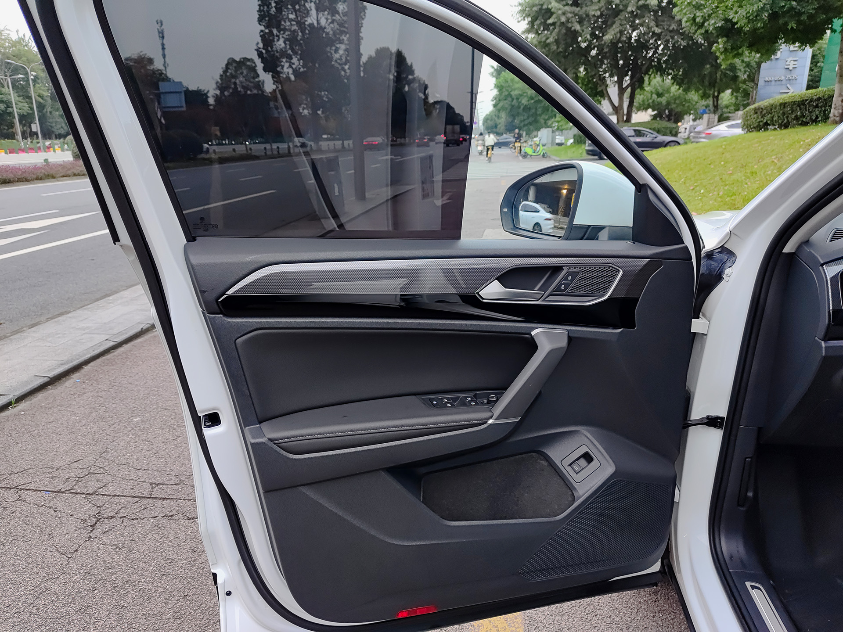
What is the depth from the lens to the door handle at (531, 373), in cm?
109.8
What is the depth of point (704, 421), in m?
1.343
